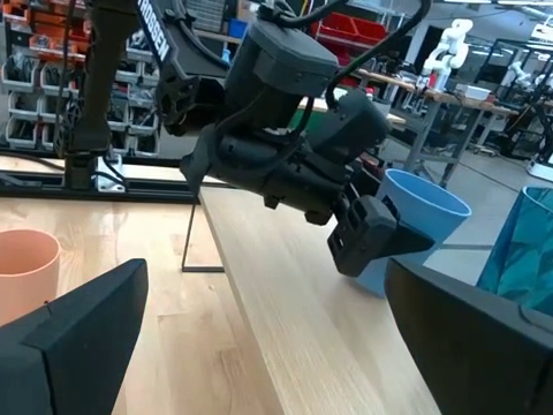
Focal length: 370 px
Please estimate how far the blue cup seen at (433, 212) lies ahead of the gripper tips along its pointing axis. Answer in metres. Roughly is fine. Close to 0.19 m.
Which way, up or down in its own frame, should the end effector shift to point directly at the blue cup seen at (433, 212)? It's down in the gripper's frame.
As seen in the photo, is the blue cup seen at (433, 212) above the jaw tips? Yes.
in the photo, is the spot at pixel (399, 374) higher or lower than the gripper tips The spot at pixel (399, 374) is lower in the photo.
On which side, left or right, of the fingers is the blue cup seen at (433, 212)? Going by the photo, right.
